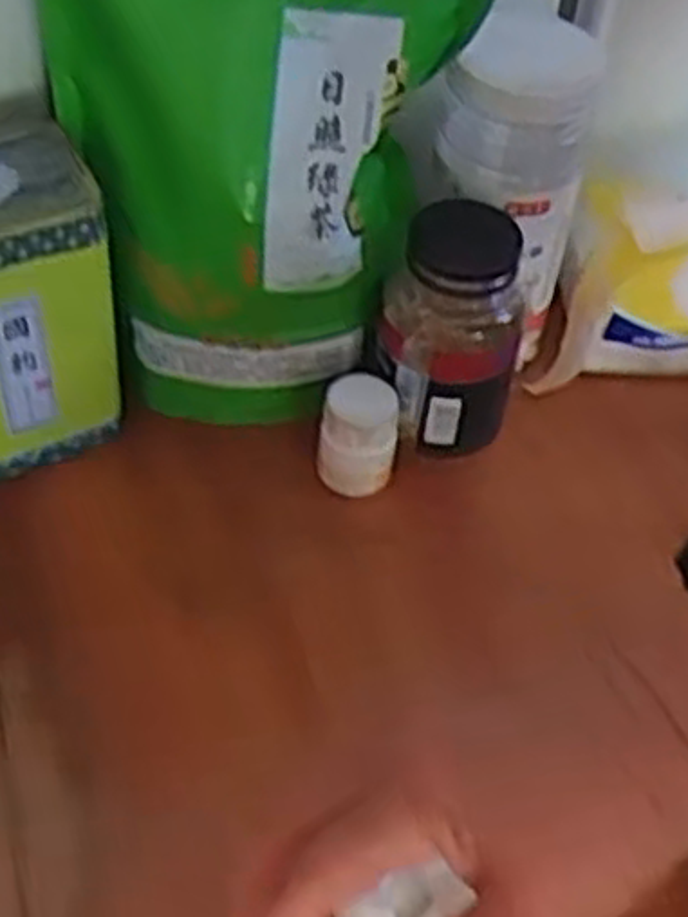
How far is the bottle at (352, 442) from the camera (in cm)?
56.4
